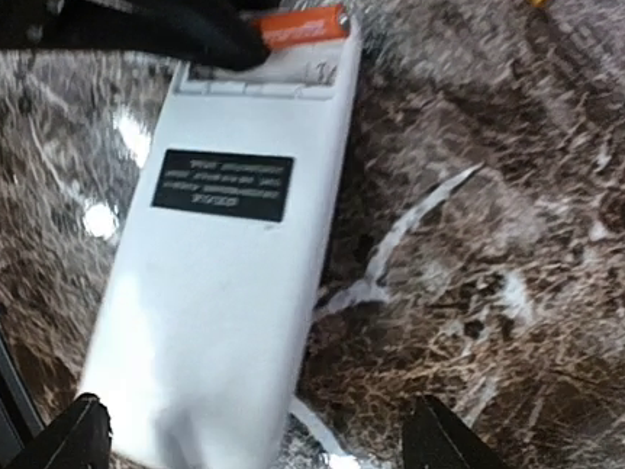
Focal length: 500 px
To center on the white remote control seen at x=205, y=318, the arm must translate left.
